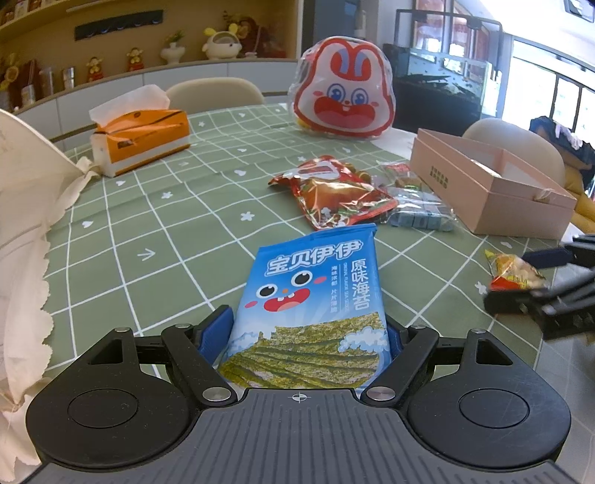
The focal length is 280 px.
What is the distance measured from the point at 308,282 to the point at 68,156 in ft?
1.732

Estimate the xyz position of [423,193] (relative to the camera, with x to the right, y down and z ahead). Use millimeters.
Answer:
(147, -62, 301)

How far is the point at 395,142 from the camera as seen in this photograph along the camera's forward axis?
1.667 feet

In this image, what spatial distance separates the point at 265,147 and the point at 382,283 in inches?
13.00

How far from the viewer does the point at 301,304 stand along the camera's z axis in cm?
13.9

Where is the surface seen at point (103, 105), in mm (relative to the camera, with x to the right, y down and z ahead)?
(-288, -208, 297)

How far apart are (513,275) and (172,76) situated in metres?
1.365

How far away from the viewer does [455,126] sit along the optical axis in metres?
1.724

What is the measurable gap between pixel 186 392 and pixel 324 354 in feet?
0.206

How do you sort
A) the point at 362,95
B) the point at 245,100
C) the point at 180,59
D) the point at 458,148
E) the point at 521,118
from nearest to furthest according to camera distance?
the point at 458,148
the point at 362,95
the point at 245,100
the point at 180,59
the point at 521,118

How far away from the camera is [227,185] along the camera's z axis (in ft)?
1.015

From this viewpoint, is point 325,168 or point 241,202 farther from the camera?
point 325,168

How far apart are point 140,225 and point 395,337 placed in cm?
24.1

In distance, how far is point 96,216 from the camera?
249mm

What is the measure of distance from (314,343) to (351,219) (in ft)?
0.513

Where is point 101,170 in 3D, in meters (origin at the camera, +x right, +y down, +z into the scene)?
(-0.307, -0.118, 0.344)

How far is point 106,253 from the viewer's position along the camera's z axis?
201 millimetres

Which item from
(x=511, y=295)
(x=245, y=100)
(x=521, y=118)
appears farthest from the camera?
(x=521, y=118)

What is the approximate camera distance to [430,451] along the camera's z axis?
0.130 feet

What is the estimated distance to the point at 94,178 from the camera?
33.6cm

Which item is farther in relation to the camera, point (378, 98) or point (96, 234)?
point (378, 98)

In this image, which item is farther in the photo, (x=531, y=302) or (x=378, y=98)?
(x=378, y=98)

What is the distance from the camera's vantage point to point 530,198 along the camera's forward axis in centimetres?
23.1
